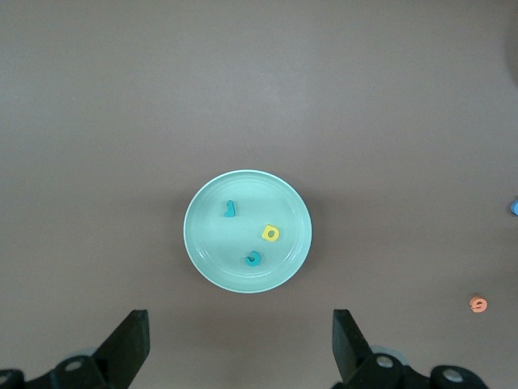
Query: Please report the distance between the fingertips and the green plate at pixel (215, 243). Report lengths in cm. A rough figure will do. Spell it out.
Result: thirty-five centimetres
